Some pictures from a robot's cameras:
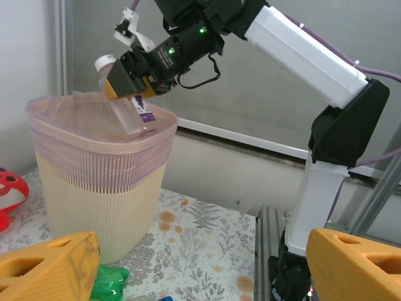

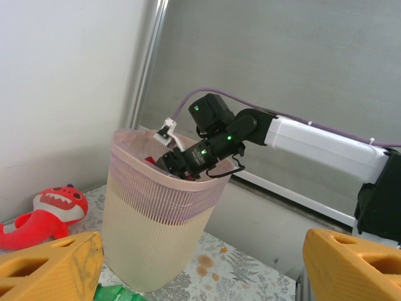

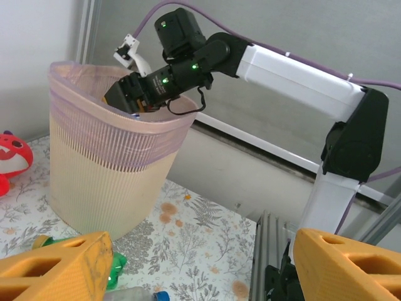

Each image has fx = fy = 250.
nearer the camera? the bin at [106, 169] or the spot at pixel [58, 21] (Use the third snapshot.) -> The bin at [106, 169], I think.
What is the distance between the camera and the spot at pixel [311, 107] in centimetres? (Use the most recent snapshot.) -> About 37.5cm from the camera.
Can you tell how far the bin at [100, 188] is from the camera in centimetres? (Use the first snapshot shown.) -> Estimated at 42.5cm.
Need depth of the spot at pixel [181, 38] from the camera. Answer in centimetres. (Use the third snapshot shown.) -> Maybe 39.9cm.
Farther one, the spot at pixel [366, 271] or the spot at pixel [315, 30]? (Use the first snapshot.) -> The spot at pixel [315, 30] is more distant.
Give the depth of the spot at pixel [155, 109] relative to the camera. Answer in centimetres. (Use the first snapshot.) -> Roughly 58.9cm from the viewpoint.
